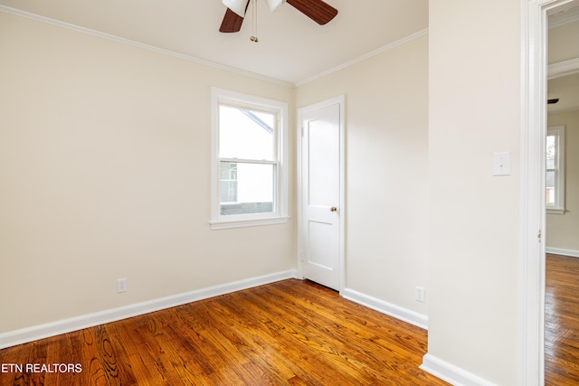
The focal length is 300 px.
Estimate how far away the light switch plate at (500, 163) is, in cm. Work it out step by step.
Edge pixels: (501, 151), (501, 176)
Real size ≈ 13.2 cm
Size in pixels = 176 - 151 = 25 px
Distance = focal length · real size / size in pixels = 300 · 13.2 / 25 = 158.4 cm
